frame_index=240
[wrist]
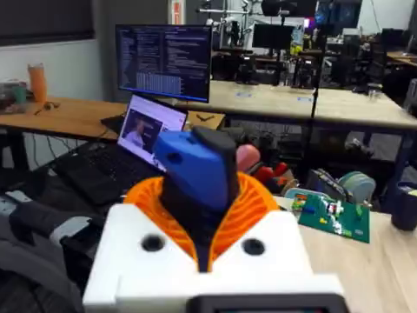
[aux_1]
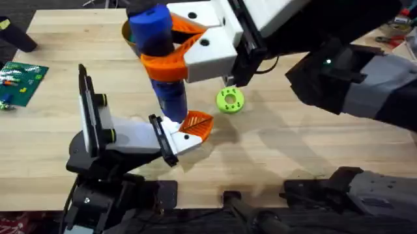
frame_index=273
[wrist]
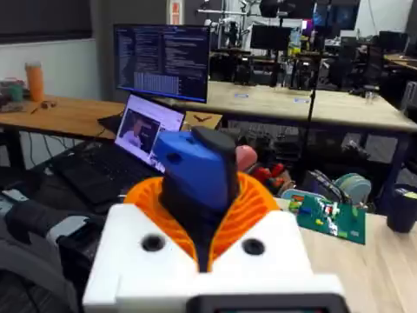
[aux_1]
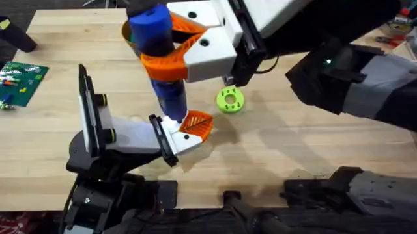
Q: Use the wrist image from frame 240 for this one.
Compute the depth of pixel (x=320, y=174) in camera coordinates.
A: Roughly 112 cm.
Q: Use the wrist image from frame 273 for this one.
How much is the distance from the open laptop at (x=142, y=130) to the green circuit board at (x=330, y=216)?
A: Roughly 64 cm.
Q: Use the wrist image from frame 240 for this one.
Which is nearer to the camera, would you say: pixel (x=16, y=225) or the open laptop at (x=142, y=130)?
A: Pixel (x=16, y=225).
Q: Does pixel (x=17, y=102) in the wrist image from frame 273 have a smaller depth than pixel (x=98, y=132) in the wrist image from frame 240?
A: No.
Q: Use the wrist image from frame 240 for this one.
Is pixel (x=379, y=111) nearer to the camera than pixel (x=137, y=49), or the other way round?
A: Pixel (x=137, y=49).
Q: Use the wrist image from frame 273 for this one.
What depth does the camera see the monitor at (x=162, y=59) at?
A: Roughly 159 cm.
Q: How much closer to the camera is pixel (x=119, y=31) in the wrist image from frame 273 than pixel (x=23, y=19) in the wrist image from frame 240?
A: 58 cm.
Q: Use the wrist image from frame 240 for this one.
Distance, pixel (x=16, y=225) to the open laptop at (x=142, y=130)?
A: Roughly 68 cm.
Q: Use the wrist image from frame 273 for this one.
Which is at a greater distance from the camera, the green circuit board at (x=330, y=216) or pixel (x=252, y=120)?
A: Pixel (x=252, y=120).
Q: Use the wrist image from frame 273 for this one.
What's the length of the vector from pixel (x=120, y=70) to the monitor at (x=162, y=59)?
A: Roughly 31 cm.
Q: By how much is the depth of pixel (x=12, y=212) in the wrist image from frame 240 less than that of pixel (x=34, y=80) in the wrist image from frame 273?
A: 158 cm.
